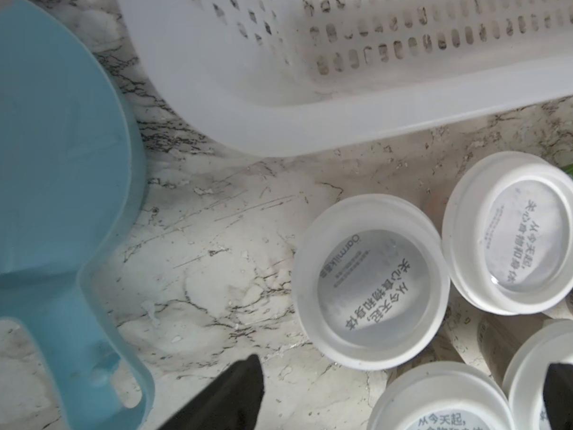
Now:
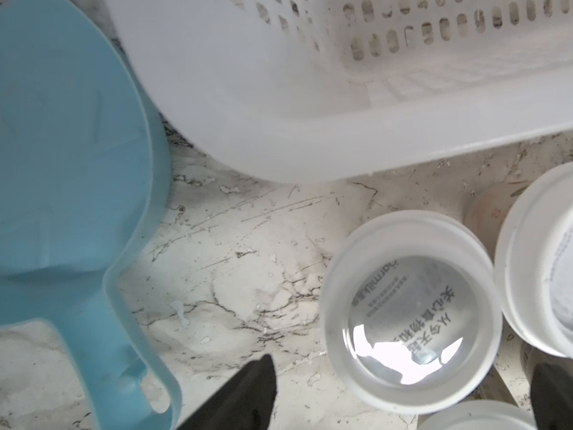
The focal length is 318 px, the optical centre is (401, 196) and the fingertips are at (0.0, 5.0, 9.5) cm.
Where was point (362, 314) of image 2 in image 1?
[330, 285]
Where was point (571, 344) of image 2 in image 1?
[506, 298]
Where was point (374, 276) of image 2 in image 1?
[340, 250]
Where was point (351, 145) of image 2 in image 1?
[319, 125]
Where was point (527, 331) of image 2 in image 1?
[470, 292]
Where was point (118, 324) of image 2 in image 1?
[92, 318]
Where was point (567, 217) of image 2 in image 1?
[494, 191]
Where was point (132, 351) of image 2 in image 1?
[104, 346]
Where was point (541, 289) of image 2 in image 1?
[477, 251]
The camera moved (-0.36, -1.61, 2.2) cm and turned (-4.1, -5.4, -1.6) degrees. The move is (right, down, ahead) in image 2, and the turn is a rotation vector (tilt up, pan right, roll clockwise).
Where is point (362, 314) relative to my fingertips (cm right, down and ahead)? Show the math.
Same point in image 1: (330, 285)
Lens distortion: small
Corrected for the turn = (330, 285) rotated by (4.1, 5.4, 1.6) degrees = (360, 258)
Disparity in y = 258 - 314 = -56 px
Pixels from centre = 258 - 196 = 62 px
Depth = (focal length * move down - pixels from centre * move ahead) / disparity = (318 * (-1.61) - 62 * 2.2) / (-56) = (-511.98 - 136.4) / (-56) = -648.38 / (-56) = 11.6 cm
Right of the camera: about -1.4 cm
Down from the camera: about 4.0 cm
From the fingertips = (right, down, depth) - fingertips = (-1.4, 4.0, 11.6) - (0.0, 5.0, 9.5) = (-1.4, -1.0, 2.1) cm
Would the fingertips close on that exact spot? no
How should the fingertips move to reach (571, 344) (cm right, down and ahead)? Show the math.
Same point in image 1: (506, 298)
Lens distortion: small
Corrected for the turn = (506, 298) rotated by (4.1, 5.4, 1.6) degrees = (535, 280)
Disparity in y = 280 - 344 = -64 px
Pixels from centre = 280 - 196 = 84 px
Depth = (focal length * move down - pixels from centre * move ahead) / disparity = (318 * (-1.61) - 84 * 2.2) / (-64) = (-511.98 - 184.8) / (-64) = -696.78 / (-64) = 10.9 cm
Right of the camera: about 5.8 cm
Down from the camera: about 4.7 cm
From the fingertips = (right, down, depth) - fingertips = (5.8, 4.7, 10.9) - (0.0, 5.0, 9.5) = (5.8, -0.3, 1.4) cm
Would the fingertips close on that exact spot? no
